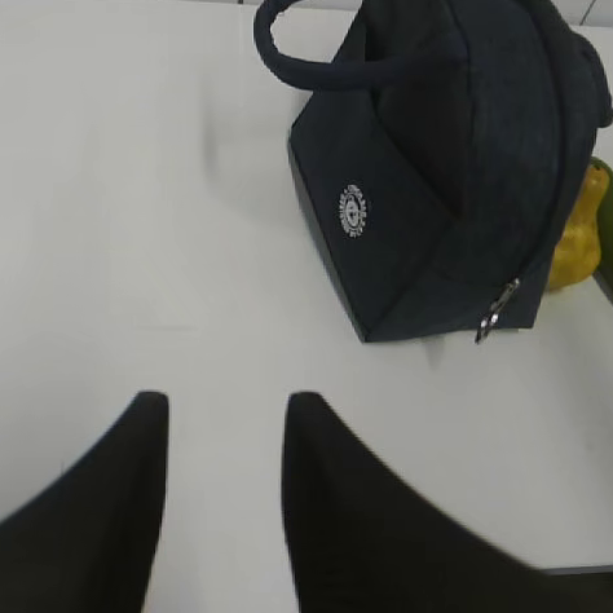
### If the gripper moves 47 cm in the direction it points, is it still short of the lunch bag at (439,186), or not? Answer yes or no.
no

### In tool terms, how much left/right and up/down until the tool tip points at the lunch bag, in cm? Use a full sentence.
Aligning the claw with the lunch bag in the gripper's frame takes 10.9 cm right and 0.0 cm up.

